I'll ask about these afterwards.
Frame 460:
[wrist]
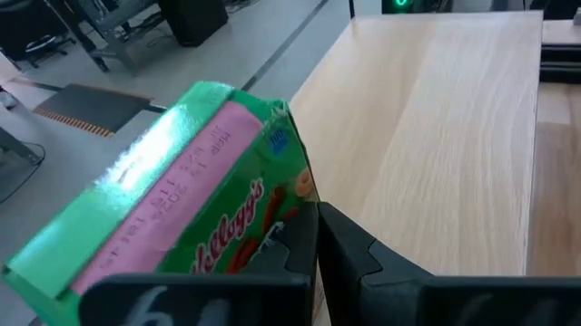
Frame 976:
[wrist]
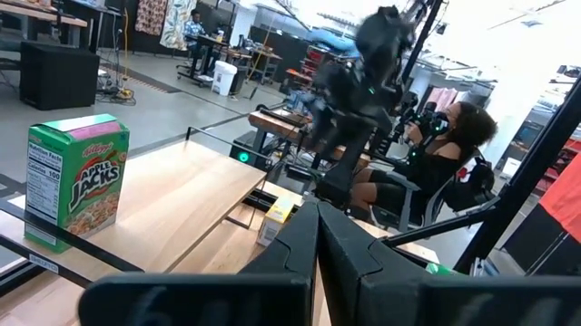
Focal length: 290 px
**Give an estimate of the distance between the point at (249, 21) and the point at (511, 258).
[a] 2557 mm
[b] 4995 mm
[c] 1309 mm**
[b] 4995 mm

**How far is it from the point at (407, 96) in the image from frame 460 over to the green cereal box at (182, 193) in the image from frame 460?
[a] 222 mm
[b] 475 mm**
[a] 222 mm

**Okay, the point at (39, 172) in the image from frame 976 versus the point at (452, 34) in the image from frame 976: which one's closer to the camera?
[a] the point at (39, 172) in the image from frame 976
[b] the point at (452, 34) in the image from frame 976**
[a] the point at (39, 172) in the image from frame 976

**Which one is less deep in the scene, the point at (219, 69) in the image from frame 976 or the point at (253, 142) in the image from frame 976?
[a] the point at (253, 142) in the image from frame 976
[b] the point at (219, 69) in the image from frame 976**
[a] the point at (253, 142) in the image from frame 976

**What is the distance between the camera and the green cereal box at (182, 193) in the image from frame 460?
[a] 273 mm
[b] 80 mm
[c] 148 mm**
[b] 80 mm

